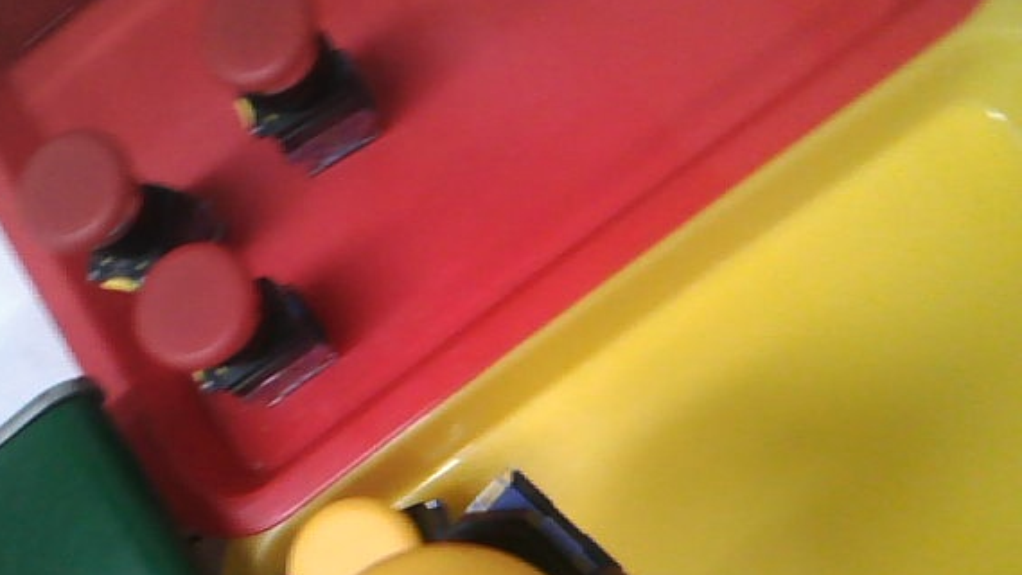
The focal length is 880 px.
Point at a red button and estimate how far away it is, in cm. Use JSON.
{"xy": [198, 302], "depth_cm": 26.2}
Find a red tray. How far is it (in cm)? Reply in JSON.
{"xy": [564, 126], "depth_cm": 32.9}
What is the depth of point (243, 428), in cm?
33.3
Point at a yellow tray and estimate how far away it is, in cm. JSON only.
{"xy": [776, 415], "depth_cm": 30.3}
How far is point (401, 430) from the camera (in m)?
0.293
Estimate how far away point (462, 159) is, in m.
0.335
